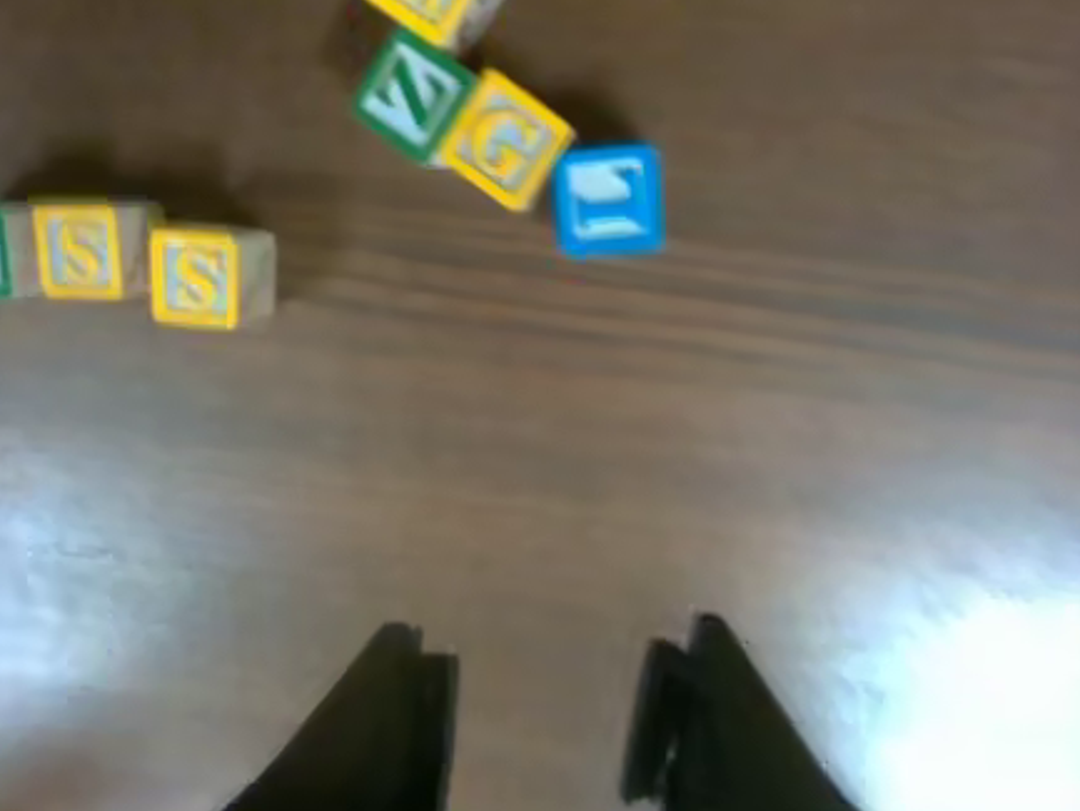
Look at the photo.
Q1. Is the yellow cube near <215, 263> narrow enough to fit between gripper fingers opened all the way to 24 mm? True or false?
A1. False.

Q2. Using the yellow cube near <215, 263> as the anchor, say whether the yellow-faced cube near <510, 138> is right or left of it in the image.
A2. Right.

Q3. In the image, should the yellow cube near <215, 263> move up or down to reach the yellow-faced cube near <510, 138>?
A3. Up.

